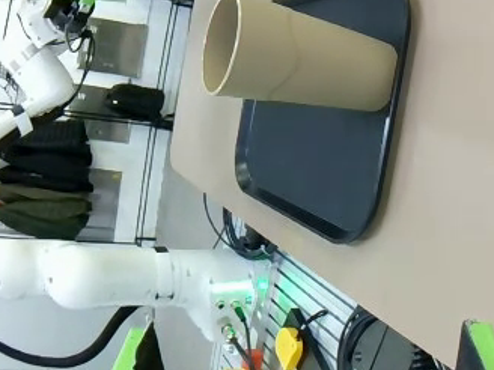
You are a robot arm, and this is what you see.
The camera's distance to the tray seen at (312, 161) comes out to 59.7 cm.
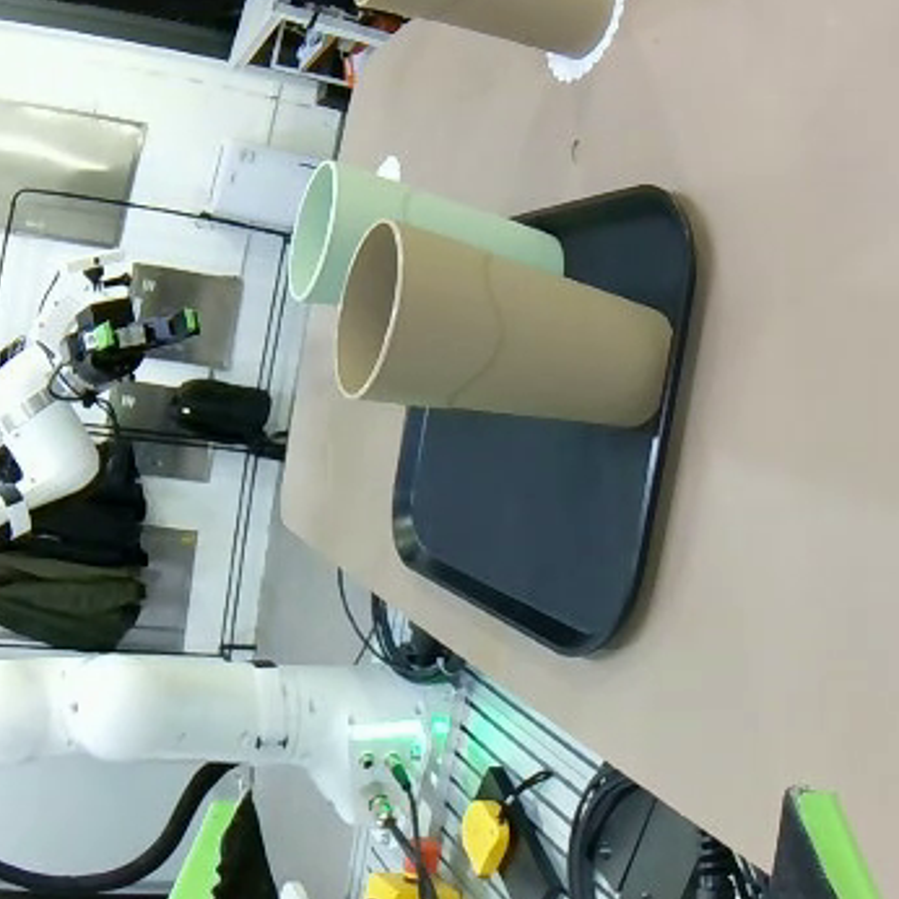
The camera's distance to the cup seen at (450, 323) comes out to 40.2 cm.
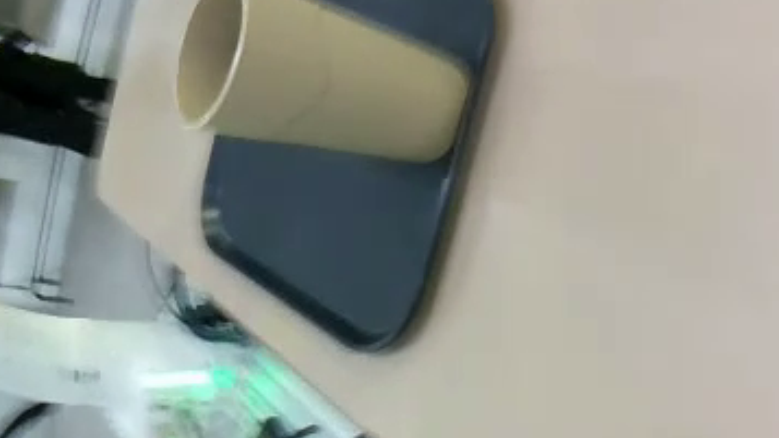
The camera's distance to the brown cup seen at (278, 68) comes out to 37.8 cm.
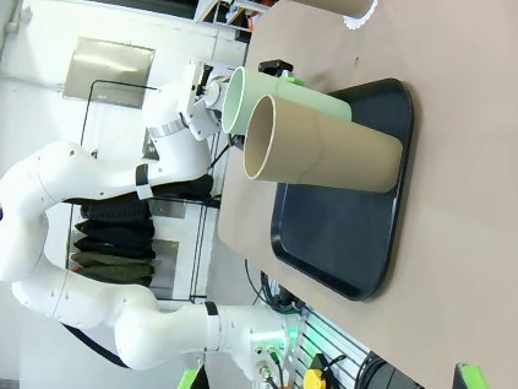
The camera's distance to the cup seen at (298, 144) comes out to 40.2 cm.
